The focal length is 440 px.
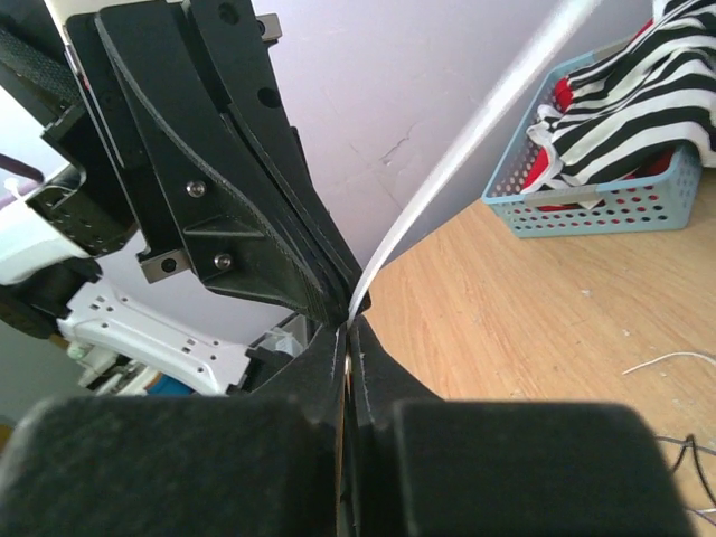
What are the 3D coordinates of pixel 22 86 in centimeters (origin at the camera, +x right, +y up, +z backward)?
(-17.3, 9.5, -22.3)

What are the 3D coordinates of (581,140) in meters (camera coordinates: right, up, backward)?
(0.252, 0.149, -0.498)

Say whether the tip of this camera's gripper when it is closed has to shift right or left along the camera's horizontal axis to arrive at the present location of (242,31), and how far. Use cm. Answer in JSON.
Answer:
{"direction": "left", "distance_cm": 3.5}

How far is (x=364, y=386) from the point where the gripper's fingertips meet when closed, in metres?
0.064

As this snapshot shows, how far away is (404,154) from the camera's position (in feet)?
2.366

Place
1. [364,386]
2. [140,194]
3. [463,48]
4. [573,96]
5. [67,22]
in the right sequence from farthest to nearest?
[463,48]
[573,96]
[140,194]
[67,22]
[364,386]

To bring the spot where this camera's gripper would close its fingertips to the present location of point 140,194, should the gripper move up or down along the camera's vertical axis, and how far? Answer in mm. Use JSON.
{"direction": "up", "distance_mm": 48}

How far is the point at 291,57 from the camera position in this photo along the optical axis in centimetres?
62.3

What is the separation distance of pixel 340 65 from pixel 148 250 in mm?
549

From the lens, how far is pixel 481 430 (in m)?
0.032

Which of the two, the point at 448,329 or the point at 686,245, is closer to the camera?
the point at 686,245

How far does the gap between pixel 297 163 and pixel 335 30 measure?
0.565 meters

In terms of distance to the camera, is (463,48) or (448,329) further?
(463,48)

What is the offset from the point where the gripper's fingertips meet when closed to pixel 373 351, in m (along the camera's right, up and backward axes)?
(0.009, -0.001, 0.043)

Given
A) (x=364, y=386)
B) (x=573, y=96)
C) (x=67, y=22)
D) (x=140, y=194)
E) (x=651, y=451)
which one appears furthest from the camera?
(x=573, y=96)

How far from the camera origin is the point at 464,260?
629mm

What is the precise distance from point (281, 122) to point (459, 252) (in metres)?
0.534

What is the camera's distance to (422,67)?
0.659m

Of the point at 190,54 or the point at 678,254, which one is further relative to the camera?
the point at 678,254

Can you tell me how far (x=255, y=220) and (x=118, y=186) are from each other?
0.168m

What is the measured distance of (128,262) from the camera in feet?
2.484

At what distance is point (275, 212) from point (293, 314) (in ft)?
2.388

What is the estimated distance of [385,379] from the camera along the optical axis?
3.46 inches

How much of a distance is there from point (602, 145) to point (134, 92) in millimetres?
475

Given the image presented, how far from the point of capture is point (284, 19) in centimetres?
59.5

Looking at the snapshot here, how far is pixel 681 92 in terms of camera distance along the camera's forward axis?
0.411 meters

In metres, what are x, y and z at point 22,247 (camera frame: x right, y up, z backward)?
(-0.283, 0.020, -0.364)
